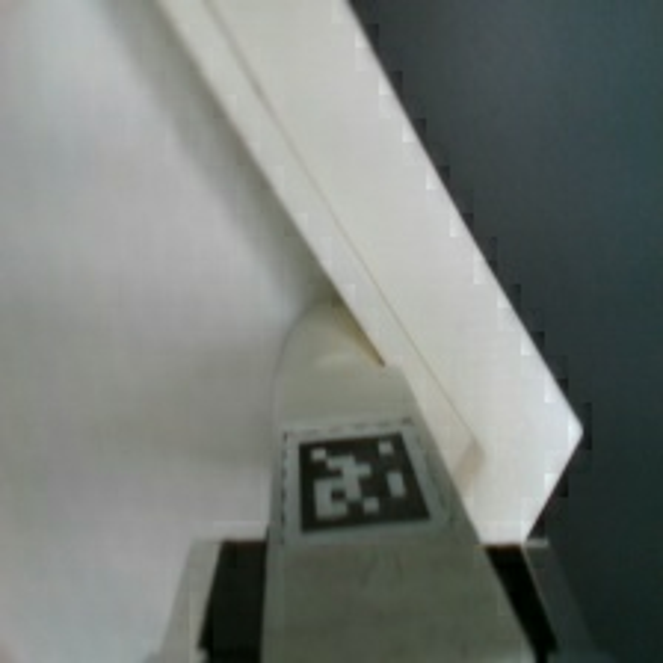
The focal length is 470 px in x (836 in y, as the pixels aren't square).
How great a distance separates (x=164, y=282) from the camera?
5.30 inches

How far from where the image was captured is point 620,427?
16.2 centimetres

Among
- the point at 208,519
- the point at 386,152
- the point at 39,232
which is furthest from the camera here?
the point at 208,519

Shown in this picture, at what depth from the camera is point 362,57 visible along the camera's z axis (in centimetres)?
10.3

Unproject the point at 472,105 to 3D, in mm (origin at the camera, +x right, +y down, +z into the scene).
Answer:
(39, -36, 136)

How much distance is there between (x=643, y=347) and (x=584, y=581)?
52 mm

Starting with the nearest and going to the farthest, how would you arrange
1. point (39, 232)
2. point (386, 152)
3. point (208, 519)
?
point (386, 152) → point (39, 232) → point (208, 519)

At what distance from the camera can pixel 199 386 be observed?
141 millimetres

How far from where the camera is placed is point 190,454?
14.5cm

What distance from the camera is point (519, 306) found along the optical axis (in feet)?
0.490

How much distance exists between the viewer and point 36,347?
0.134 metres

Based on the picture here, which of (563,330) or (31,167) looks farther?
(563,330)

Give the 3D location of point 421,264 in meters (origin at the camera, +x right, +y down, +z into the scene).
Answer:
(0.021, -0.008, 0.113)

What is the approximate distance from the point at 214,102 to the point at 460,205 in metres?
0.073

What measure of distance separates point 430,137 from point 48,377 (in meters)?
0.117

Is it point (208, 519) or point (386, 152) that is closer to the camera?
point (386, 152)

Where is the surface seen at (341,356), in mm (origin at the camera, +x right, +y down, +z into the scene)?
(1, 4, 110)

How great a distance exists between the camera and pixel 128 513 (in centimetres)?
14.6

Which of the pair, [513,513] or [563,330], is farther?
[563,330]

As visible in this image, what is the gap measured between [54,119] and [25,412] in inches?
1.95

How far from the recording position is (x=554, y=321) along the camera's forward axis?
5.97 inches

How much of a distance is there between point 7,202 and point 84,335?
27mm

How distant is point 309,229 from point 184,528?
0.248 ft
